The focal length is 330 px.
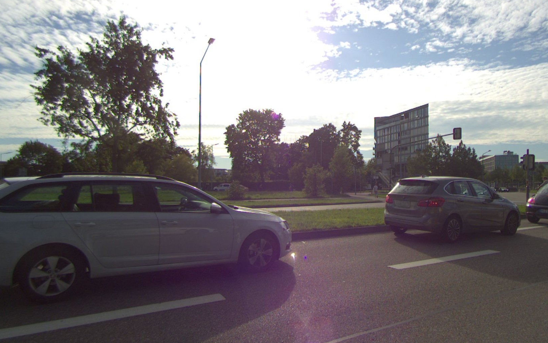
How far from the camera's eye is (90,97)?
65.9 ft

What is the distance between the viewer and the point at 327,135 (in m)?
76.3

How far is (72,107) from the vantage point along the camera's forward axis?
20057 mm

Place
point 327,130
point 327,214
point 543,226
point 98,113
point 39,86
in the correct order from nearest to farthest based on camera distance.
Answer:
point 543,226 → point 327,214 → point 39,86 → point 98,113 → point 327,130

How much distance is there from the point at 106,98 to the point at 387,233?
20394 millimetres

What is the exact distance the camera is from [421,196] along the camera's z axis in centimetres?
779

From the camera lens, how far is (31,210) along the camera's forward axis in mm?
3991

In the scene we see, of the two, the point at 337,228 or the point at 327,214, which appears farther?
the point at 327,214

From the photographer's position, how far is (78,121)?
21243 mm

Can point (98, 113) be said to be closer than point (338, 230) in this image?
No

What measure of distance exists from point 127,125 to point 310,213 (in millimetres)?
14854

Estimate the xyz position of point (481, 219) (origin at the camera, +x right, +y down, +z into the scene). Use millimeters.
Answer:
(5406, 1189, 8341)

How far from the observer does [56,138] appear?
2190cm

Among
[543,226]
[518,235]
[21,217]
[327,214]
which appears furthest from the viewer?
[327,214]

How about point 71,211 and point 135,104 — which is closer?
point 71,211

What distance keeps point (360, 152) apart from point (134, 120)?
2305 inches

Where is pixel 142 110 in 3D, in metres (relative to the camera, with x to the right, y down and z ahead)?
(-8.34, -3.72, 21.59)

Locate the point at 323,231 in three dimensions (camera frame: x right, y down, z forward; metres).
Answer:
(1.29, 1.51, 8.53)

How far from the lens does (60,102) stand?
67.3ft

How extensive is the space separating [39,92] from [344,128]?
63328 mm

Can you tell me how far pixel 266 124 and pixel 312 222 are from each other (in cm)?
7073

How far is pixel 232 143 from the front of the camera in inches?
3141

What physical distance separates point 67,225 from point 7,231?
0.56 metres
